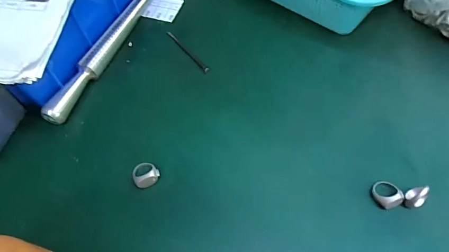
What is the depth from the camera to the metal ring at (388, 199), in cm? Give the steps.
Edges: (375, 182), (398, 205)
Actual size across the view ≈ 2.7 cm
Size in pixels = √((398 − 375)² + (205 − 182)²) = 33 px
Focal length ≈ 330 px
Depth = focal length × actual size ÷ size in pixels = 330 × 2.7 ÷ 33 = 27.0 cm
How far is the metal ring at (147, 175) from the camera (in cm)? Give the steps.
Edges: (132, 175), (160, 175)
Actual size across the view ≈ 2.4 cm
Size in pixels = 160 − 132 = 28 px
Depth = focal length × actual size ÷ size in pixels = 330 × 2.4 ÷ 28 = 28.3 cm
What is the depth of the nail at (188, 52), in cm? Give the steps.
Edges: (168, 31), (207, 72)
Actual size across the view ≈ 6.1 cm
Size in pixels = √((207 − 168)² + (72 − 31)²) = 57 px
Depth = focal length × actual size ÷ size in pixels = 330 × 6.1 ÷ 57 = 35.3 cm
